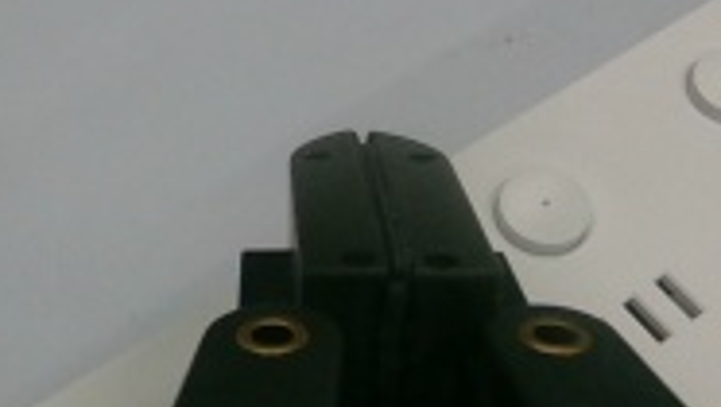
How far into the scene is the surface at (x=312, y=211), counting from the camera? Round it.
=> About 0.09 m.
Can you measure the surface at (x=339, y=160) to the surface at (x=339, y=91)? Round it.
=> About 0.09 m.
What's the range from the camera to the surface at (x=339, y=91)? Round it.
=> About 0.19 m.
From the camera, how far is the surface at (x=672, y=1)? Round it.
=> About 0.20 m.
